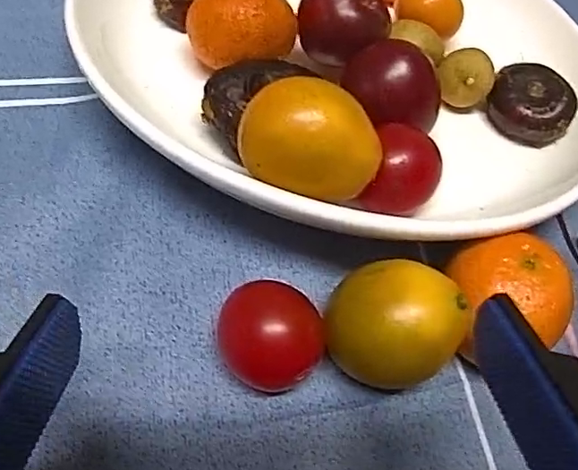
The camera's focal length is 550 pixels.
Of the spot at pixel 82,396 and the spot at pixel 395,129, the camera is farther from the spot at pixel 395,129.
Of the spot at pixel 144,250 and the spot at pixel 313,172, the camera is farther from the spot at pixel 144,250.
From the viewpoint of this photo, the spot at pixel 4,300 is 15.6 centimeters away.
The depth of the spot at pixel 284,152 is 14.8 centimeters.
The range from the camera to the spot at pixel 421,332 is 14.2 centimeters.
